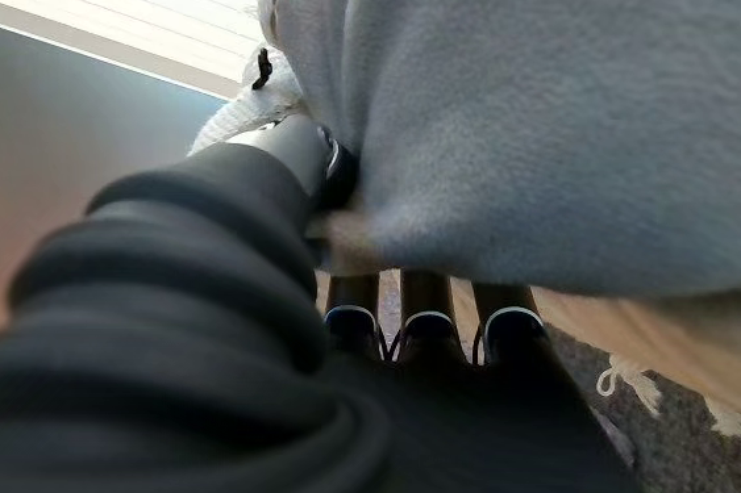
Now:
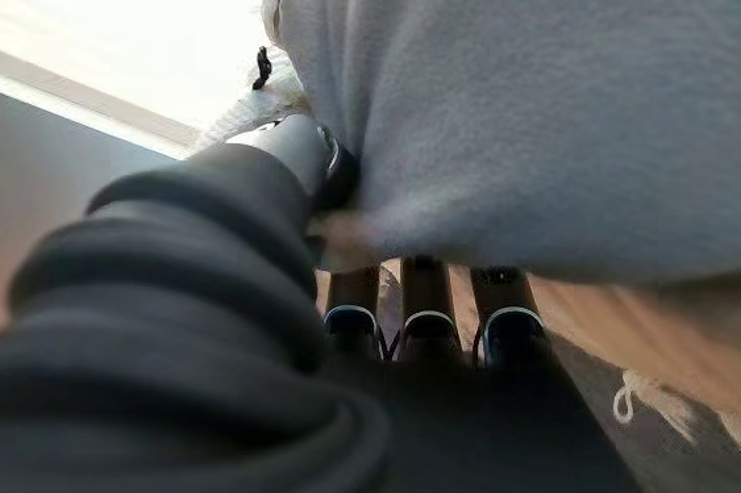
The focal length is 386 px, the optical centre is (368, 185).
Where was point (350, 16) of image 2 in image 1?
moved
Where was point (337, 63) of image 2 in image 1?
moved
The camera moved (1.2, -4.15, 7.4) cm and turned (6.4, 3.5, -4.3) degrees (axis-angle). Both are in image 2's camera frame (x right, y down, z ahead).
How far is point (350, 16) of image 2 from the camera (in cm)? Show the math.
Match in image 1: it moved, so can't triangulate
Depth ≈ 8.1 cm
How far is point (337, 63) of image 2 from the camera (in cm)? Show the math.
Match in image 1: it moved, so can't triangulate
Depth ≈ 8.9 cm
